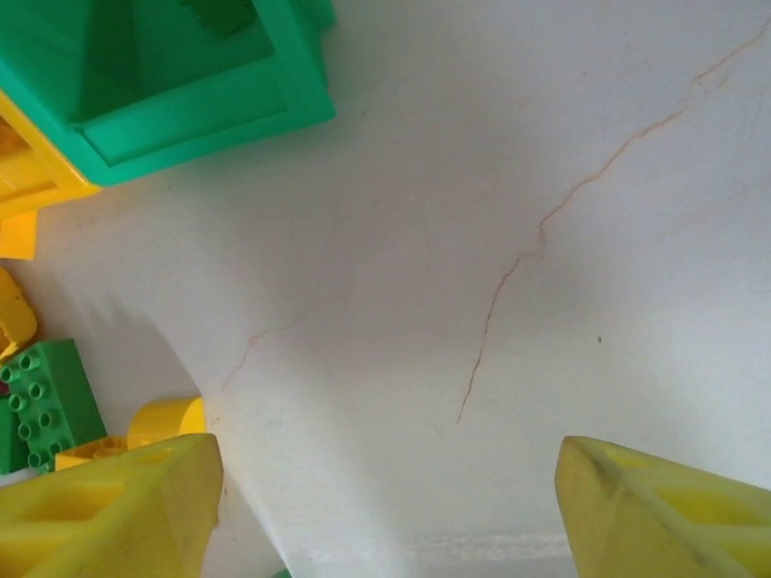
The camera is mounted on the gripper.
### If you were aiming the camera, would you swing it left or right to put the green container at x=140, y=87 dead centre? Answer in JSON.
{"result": "left"}

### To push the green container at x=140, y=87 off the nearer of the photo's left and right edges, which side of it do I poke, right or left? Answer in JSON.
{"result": "right"}

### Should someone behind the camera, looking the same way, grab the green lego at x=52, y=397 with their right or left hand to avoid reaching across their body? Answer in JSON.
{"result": "left"}

